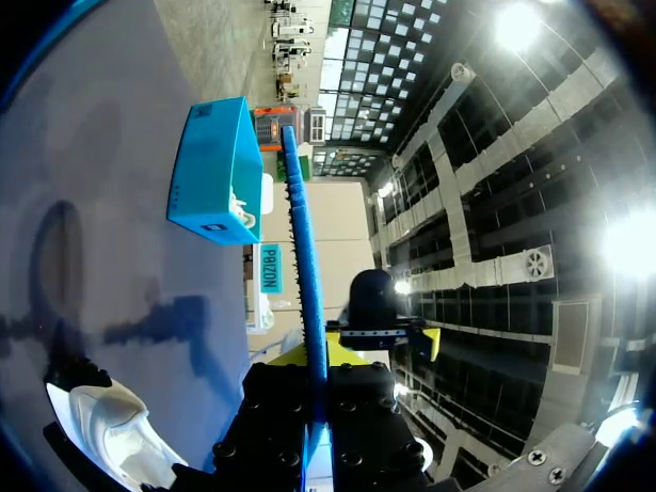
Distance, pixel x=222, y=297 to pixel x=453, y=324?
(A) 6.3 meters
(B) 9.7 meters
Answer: A
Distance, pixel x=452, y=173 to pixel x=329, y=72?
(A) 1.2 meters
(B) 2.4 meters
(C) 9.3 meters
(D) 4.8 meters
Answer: D
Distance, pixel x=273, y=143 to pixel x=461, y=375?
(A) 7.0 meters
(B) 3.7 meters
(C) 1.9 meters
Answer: A
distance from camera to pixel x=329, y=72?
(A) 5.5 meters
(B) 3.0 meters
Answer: A
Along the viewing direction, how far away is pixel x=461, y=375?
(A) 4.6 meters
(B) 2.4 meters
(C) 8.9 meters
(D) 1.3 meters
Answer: A
